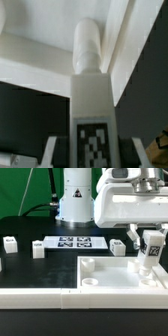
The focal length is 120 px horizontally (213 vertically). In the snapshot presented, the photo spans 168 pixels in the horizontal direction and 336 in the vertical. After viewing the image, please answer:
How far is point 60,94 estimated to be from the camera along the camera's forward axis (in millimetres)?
160

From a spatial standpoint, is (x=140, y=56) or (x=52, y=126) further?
(x=52, y=126)

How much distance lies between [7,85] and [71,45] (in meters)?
0.126

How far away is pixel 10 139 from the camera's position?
0.298 metres

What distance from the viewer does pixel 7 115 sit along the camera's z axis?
24.6 centimetres

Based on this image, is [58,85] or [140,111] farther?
[140,111]

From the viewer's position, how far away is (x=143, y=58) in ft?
0.559

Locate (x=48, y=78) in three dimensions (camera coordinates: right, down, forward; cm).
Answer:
(-4.5, -0.3, 14.8)

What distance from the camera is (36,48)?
14.9cm

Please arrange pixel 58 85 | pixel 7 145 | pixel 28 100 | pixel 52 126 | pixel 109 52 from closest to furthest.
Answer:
pixel 109 52
pixel 58 85
pixel 28 100
pixel 52 126
pixel 7 145

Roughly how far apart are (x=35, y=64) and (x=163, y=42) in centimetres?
16.5

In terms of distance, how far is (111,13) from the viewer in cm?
12.7

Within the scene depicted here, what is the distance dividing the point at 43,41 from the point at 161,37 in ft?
0.498

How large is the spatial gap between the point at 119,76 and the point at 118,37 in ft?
0.107

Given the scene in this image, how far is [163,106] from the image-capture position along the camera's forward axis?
0.223 metres

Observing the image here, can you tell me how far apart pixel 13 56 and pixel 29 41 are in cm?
2.0

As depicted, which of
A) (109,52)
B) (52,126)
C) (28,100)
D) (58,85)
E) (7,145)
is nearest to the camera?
(109,52)

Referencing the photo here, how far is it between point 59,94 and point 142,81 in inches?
5.17

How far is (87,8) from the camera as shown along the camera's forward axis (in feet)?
0.431

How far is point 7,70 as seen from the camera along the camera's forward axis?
0.145 meters

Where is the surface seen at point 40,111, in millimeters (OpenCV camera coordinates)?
(-90, 32, 237)

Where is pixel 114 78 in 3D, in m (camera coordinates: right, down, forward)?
(0.037, -0.003, 0.151)

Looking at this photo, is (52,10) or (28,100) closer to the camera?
(52,10)
